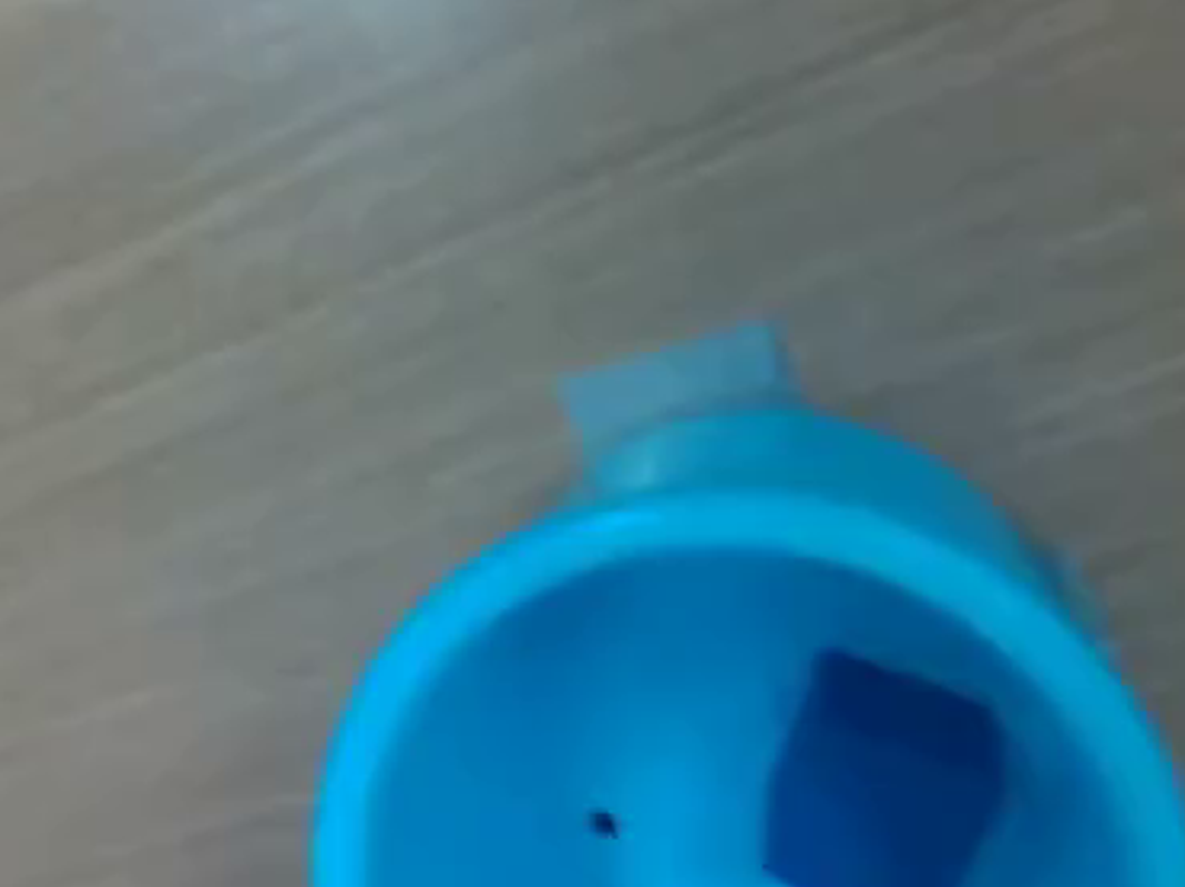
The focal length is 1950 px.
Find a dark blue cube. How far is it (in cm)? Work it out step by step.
Location: (888, 776)
Edges: (780, 753), (986, 831)
Span in the image = √((986 − 780)² + (831 − 753)²) = 220 px
Real span ≈ 2.9 cm
Depth = focal length × real span / span in the image = 1950 × 2.9 / 220 = 25.7 cm
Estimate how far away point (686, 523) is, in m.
0.212
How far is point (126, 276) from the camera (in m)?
0.299
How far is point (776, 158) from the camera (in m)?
0.275
